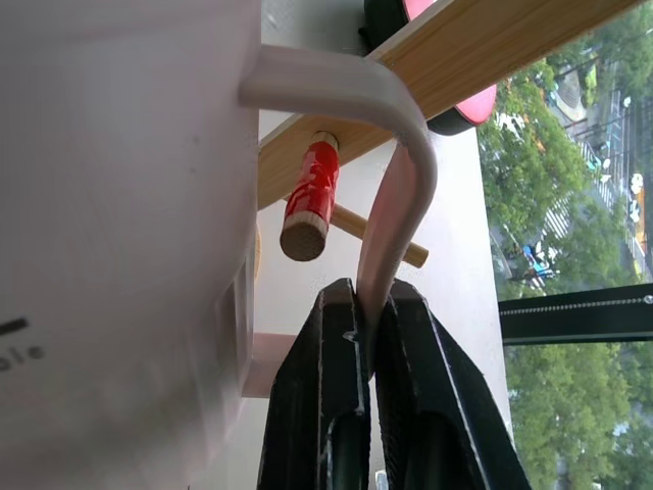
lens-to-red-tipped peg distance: 99 mm.
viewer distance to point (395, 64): 121 mm.
